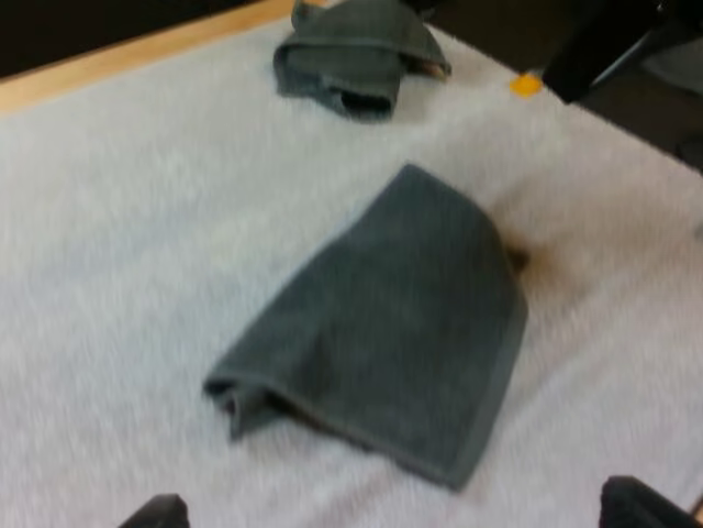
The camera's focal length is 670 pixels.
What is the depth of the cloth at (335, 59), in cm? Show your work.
Real size ≈ 17.1 cm
Endpoints: (274, 59), (445, 59)
Size in pixels = 445 - 274 = 171 px
Depth = focal length * real size / size in pixels = 670 * 17.1 / 171 = 67.0 cm
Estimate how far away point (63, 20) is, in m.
0.68
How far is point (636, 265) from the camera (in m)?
0.53
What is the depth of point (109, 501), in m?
0.37
